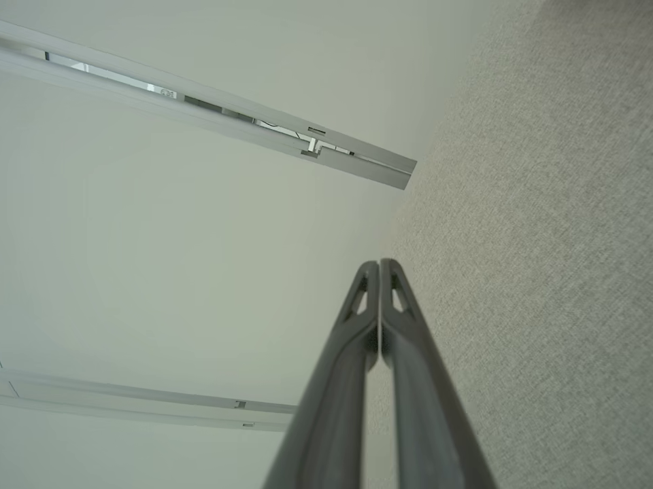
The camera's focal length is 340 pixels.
Where along the depth axis is pixel [30, 41], counting from the camera?
Estimated at 62.1 cm.
Camera-to-pixel [511, 193] range?
It's 21.1 cm away.
Does pixel [262, 198] sit beyond the 100 cm mark from the camera?
No.
Tell me the distance from the viewpoint to pixel [227, 195].
It's roughly 79.2 cm from the lens.
Pixel [567, 249] and pixel [157, 216]: how much farther off is the second one?
67.2 cm.
What's the as-the-crow-flies distance from pixel [567, 249] to pixel [262, 198]?
roughly 69.6 cm
